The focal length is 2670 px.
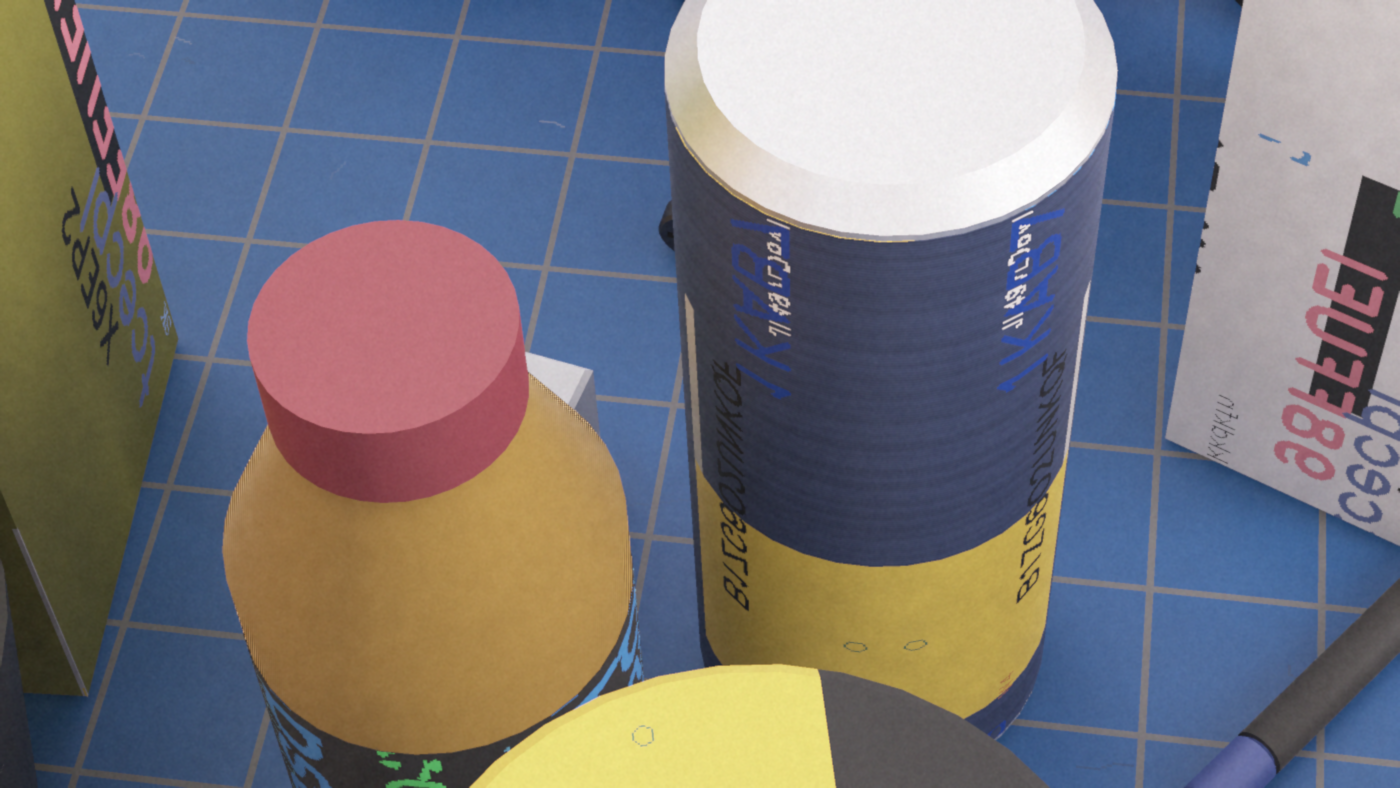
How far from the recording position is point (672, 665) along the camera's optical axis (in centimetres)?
41.6

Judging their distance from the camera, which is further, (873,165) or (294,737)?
(294,737)

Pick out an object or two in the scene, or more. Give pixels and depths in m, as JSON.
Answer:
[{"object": "bottle", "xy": [419, 519], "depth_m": 0.299}]

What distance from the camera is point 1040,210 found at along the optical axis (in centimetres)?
30.2

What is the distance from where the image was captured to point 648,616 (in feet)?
1.383

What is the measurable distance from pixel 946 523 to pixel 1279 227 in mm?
78

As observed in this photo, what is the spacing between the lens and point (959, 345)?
0.315m

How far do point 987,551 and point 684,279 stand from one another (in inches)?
2.28

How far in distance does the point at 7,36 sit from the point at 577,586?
0.119 metres

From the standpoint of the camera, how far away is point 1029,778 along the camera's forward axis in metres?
0.236

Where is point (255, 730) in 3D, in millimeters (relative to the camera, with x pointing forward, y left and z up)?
(412, 69, -52)

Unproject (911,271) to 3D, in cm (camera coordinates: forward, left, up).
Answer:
(30.2, -2.4, 1.4)

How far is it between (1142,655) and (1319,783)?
3.3cm

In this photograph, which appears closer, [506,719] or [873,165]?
[873,165]

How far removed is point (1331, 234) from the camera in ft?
1.251

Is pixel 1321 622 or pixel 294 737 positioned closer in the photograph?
pixel 294 737

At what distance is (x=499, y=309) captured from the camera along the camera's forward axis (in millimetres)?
294

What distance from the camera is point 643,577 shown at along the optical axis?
426 millimetres
